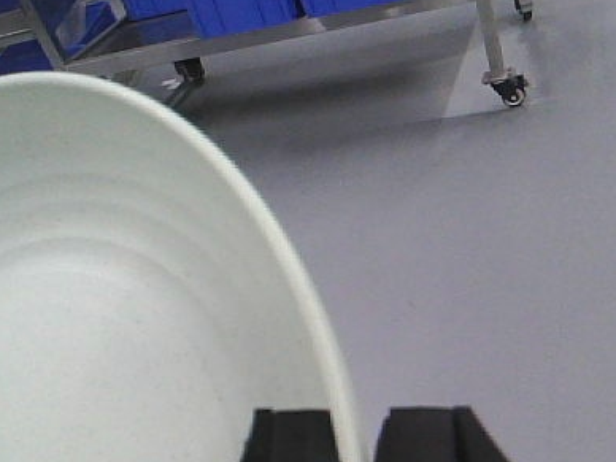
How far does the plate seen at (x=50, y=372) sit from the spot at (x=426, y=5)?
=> roughly 2.13 meters
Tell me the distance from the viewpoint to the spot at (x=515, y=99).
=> About 2.30 meters from the camera.
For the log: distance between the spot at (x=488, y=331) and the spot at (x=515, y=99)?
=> Estimated: 0.99 meters.
